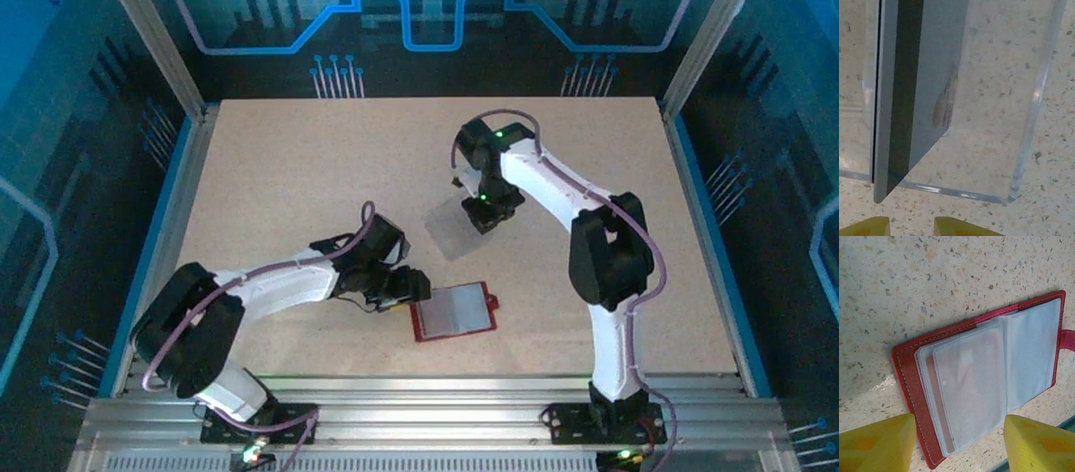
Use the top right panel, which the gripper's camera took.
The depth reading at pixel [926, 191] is 178 mm.
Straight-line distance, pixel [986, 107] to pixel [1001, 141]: 20 mm.
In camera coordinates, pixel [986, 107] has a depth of 161 mm.
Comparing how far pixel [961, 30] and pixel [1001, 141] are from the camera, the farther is pixel [1001, 141].
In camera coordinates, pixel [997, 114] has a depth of 163 mm.
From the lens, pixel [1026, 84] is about 158 mm away.
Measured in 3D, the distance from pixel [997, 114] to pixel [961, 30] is 44 mm.
